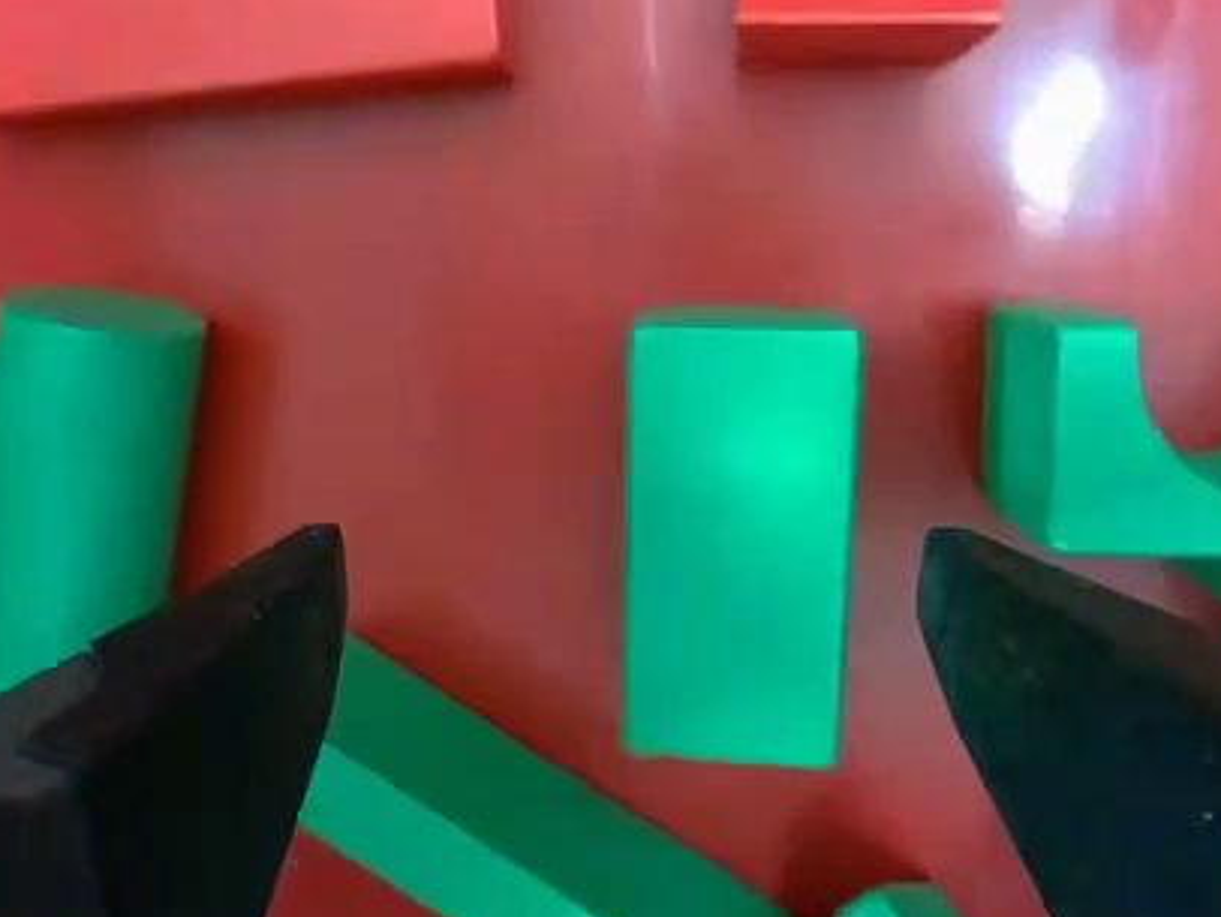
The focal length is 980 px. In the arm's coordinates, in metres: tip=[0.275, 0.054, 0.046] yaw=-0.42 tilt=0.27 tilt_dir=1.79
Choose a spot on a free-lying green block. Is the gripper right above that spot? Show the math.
Free-lying green block: at (738, 572)
Going straight down, the gripper lands at: (646, 528)
Offset right in the picture: about 0.012 m
Offset up in the picture: about -0.005 m
Picture right, in the arm's axes = (cos(yaw), sin(yaw)) = (cos(-0.42), sin(-0.42)) = (0.913, -0.408)
Picture up, in the arm's axes = (-sin(yaw), cos(yaw)) = (0.408, 0.913)
Move = offset right * picture right + offset up * picture up = 0.012 * (0.913, -0.408) + (-0.005) * (0.408, 0.913) = (0.009, -0.009) m
Target = tip + move = (0.275, 0.054) + (0.009, -0.009) = (0.284, 0.045) m
Distance to move = sqrt(0.009^2 + (-0.009)^2) = 0.013 m
Lined up (within 0.02 m)? 0.013 < 0.02, so yes
